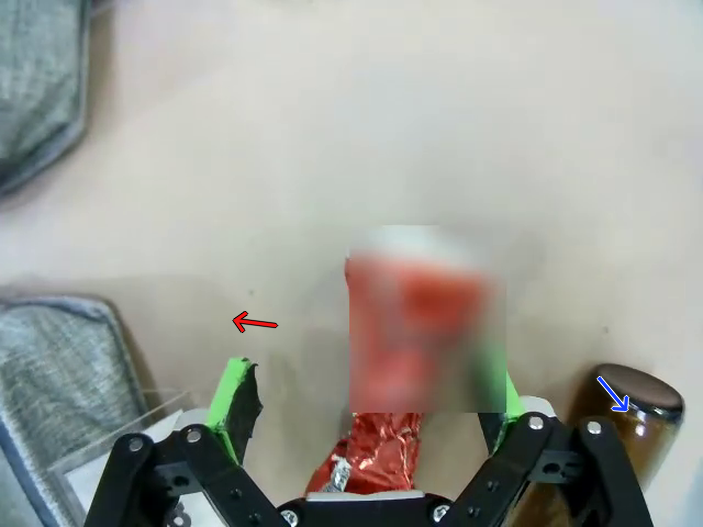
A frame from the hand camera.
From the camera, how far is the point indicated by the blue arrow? 123 mm
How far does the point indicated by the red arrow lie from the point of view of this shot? 174 mm
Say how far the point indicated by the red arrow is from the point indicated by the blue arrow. 168 mm
